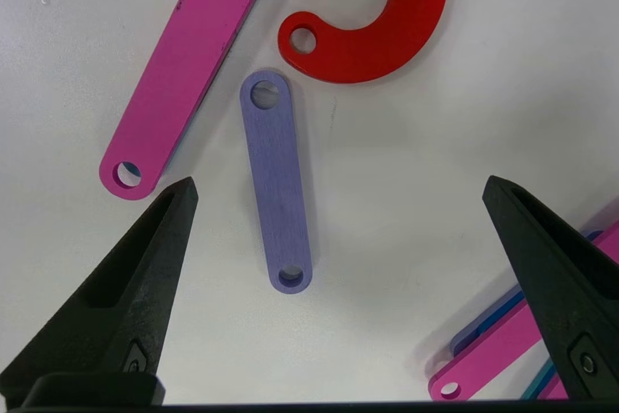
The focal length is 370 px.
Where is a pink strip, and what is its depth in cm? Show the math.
Position in the image: (172, 94)
Edges: (142, 75), (199, 105)
Apparent size = √((199 − 142)² + (105 − 75)²) = 64 px
Real size ≈ 2.1 cm
Distance from the camera = focal length × real size ÷ apparent size = 370 × 2.1 ÷ 64 = 12.1 cm
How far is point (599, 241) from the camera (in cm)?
15.4
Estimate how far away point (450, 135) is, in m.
0.148
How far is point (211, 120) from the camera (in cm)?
14.0
